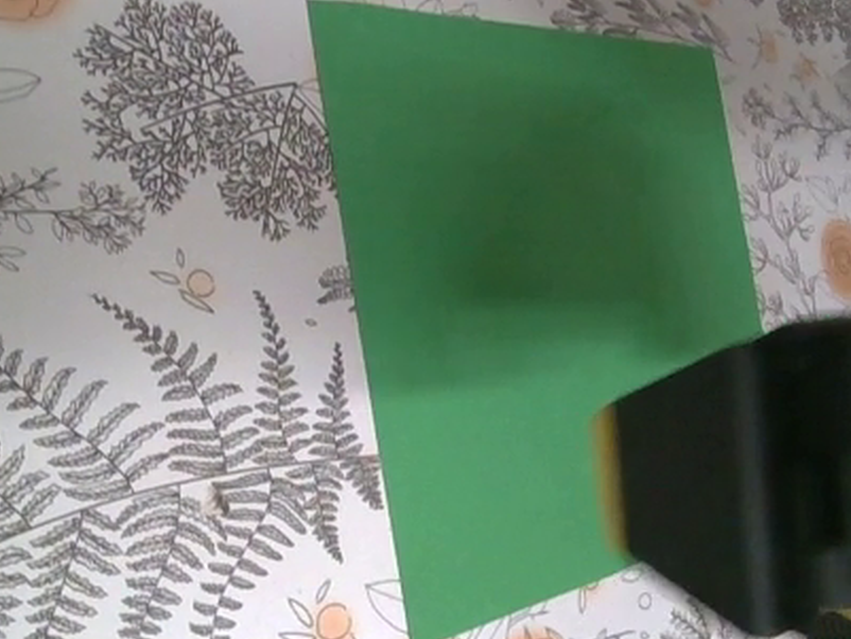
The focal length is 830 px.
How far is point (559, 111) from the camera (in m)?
0.299
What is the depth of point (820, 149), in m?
0.388
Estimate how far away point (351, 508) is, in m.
0.237
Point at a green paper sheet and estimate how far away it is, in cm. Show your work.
Position in the image: (537, 198)
Endpoints: (510, 26), (600, 575)
Size in pixels = √((600 − 510)² + (575 − 26)²) = 556 px
Actual size ≈ 19.4 cm
Distance from the camera = focal length × actual size / size in pixels = 830 × 19.4 / 556 = 29.0 cm
